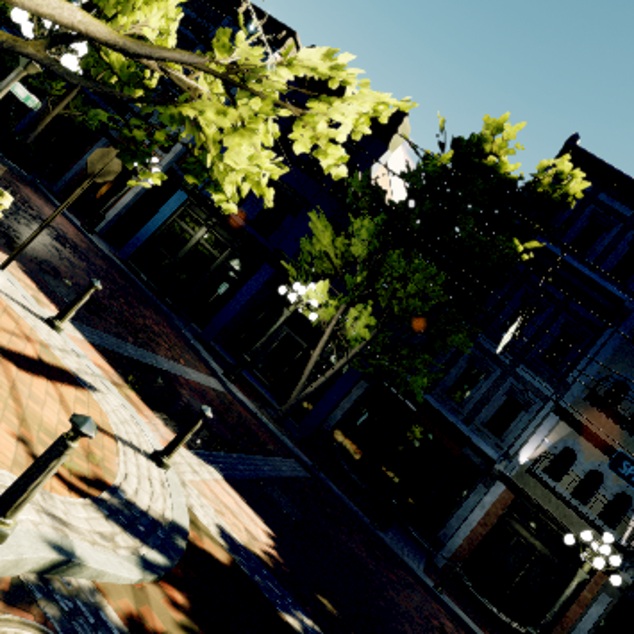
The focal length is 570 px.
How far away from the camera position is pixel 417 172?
14839mm

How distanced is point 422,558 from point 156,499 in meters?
12.1

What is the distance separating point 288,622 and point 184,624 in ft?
6.18

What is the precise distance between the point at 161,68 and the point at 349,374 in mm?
16723

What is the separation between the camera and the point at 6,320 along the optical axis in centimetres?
706

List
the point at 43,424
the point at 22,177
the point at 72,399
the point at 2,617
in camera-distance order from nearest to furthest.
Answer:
1. the point at 2,617
2. the point at 43,424
3. the point at 72,399
4. the point at 22,177

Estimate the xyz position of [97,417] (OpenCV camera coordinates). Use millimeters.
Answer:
(-2601, 1161, 7033)

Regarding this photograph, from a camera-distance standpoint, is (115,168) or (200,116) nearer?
(200,116)

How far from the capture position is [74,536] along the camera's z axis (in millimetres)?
4462

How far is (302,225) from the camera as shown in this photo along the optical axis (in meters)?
21.4

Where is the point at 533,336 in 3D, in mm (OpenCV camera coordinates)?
(7376, 608, 19207)

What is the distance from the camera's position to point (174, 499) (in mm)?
6633

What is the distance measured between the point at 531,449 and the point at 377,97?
1692cm

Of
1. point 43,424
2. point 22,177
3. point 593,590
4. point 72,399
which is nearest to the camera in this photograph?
point 43,424

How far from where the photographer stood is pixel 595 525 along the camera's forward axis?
16230 mm

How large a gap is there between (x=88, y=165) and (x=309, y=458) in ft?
34.0

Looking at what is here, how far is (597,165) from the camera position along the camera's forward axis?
64.8ft

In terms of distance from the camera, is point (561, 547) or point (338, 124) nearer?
point (561, 547)

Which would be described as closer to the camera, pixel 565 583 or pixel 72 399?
pixel 72 399

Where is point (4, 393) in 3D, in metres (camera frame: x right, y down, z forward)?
(-2.88, 0.69, 5.48)

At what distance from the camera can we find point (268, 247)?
2179 cm

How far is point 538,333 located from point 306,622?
49.1ft

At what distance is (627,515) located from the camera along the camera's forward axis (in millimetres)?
17298
